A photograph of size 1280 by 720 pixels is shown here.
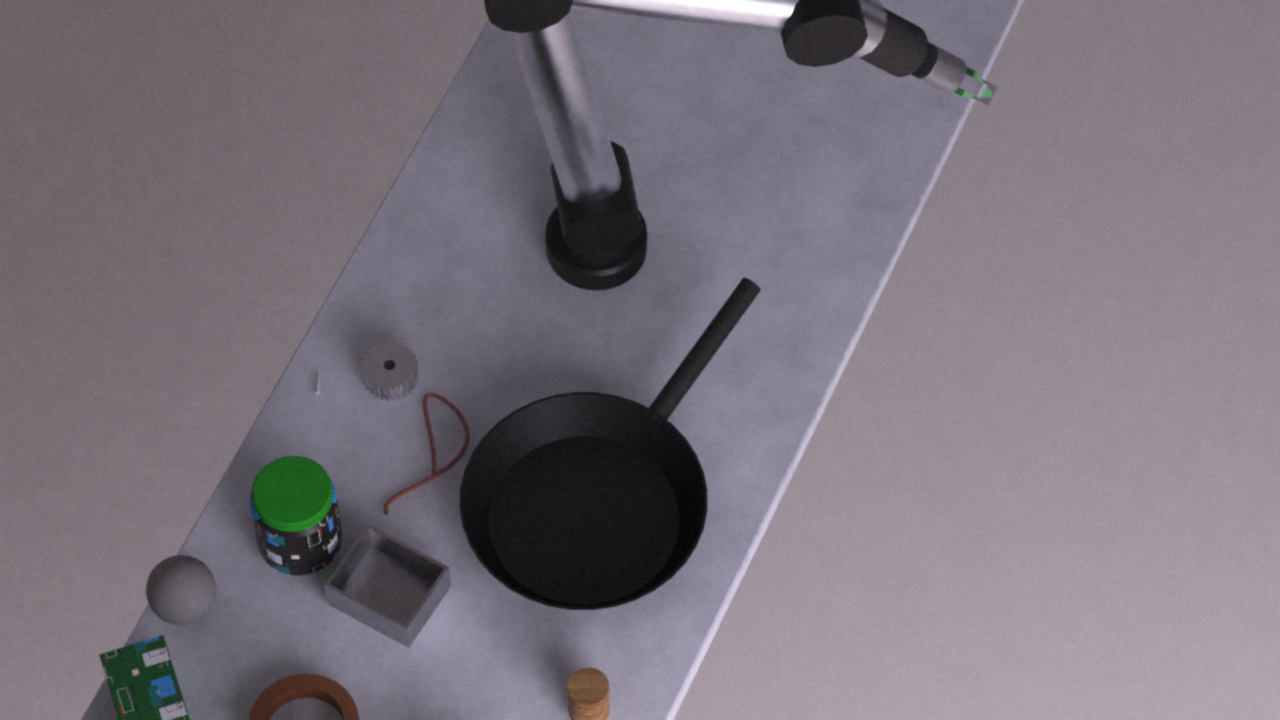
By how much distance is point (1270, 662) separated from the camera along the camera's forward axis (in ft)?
13.299

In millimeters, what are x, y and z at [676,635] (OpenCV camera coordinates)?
(35, 264, 3391)

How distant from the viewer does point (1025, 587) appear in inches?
161.46

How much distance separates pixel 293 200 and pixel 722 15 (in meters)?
1.253

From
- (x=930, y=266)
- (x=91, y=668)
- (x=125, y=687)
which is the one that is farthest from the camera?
(x=930, y=266)

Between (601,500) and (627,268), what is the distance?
0.255m

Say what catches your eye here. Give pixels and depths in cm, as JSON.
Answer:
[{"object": "pan", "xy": [593, 489], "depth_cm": 346.8}, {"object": "jar", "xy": [296, 515], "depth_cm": 333.9}]

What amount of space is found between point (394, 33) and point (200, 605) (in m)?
1.322

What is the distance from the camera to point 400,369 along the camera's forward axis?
3.514 m

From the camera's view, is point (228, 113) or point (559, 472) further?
point (228, 113)

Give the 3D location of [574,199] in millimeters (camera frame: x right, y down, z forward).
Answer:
(-64, -158, 3486)

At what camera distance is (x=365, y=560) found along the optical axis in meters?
3.427

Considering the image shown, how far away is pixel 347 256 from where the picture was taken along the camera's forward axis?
432.9 centimetres

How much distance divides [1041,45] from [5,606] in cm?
147.7

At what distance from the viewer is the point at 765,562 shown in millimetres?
4116

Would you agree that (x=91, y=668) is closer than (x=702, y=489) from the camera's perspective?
No

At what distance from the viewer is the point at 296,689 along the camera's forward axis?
3.337 meters

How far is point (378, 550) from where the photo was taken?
3.433 m
